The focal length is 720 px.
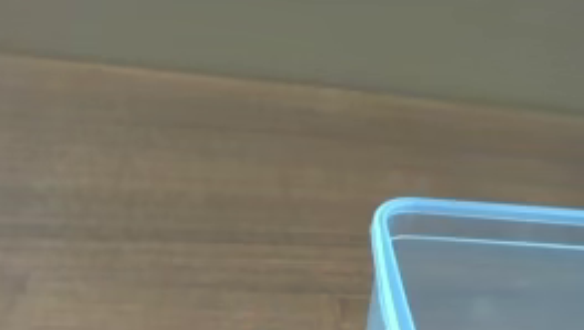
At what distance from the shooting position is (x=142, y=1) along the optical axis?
590 millimetres

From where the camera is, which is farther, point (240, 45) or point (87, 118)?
point (240, 45)

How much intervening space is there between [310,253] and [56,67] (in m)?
0.293

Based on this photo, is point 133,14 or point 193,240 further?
point 133,14

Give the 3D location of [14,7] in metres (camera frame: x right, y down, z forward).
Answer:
(-0.218, -0.122, 0.588)

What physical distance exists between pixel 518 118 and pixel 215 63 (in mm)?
267

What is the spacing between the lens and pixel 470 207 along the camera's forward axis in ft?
0.949

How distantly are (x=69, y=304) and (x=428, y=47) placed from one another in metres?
0.387

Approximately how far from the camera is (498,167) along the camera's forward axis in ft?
1.781

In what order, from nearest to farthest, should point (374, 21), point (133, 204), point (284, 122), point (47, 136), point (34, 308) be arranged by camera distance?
point (34, 308), point (133, 204), point (47, 136), point (284, 122), point (374, 21)

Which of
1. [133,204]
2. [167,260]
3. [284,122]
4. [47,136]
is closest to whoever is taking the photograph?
[167,260]

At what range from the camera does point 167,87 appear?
0.586 meters

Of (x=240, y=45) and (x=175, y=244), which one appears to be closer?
(x=175, y=244)

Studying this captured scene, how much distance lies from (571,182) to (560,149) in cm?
5.5

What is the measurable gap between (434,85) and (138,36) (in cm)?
25.5

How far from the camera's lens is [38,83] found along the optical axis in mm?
559

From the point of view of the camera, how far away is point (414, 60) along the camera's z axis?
0.625 metres

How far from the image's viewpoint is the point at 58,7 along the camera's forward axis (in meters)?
0.589

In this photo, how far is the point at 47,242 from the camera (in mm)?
394

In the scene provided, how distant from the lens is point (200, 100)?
57.0cm

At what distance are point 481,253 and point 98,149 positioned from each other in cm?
28.6

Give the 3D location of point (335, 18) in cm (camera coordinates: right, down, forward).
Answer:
(3.6, -11.8, 60.4)

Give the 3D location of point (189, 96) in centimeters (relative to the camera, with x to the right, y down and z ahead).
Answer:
(-8.0, -5.2, 57.6)
